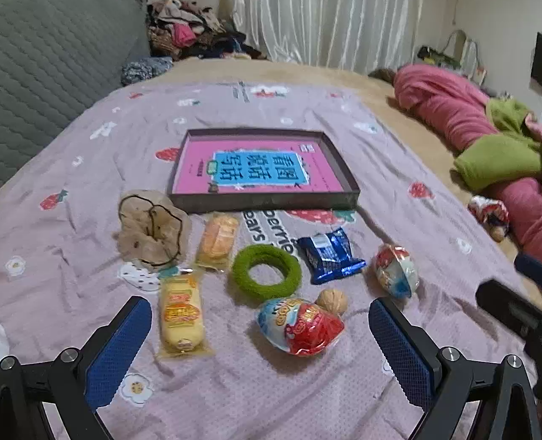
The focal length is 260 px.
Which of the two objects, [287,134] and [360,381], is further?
[287,134]

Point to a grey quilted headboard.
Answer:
[13,69]

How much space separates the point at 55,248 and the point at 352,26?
305.1cm

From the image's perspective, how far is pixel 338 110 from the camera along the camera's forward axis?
2.508ft

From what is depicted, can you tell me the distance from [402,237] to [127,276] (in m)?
0.385

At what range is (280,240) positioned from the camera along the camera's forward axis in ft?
1.152

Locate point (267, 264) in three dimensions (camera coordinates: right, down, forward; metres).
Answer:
(-0.005, 0.054, 0.314)

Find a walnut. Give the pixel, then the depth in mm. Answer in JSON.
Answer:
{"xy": [332, 301], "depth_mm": 251}

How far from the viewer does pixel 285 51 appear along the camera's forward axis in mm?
2208

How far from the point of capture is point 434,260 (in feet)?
1.086

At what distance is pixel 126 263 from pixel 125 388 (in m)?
0.156

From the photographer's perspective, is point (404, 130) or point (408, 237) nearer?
point (408, 237)

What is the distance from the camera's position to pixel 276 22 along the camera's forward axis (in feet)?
6.531

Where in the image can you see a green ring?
[267,272]

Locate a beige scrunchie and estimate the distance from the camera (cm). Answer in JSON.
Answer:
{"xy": [151, 232], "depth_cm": 31.1}

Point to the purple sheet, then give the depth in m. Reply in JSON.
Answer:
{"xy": [267, 407], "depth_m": 0.184}

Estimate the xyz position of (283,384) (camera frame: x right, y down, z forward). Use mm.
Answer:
(12, 148, 201)

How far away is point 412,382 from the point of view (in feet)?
0.213

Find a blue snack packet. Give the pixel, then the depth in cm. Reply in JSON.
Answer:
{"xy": [330, 255], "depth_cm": 30.5}

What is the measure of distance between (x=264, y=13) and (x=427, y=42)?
6.762ft

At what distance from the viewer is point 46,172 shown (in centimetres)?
40.0

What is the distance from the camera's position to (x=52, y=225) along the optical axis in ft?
1.009
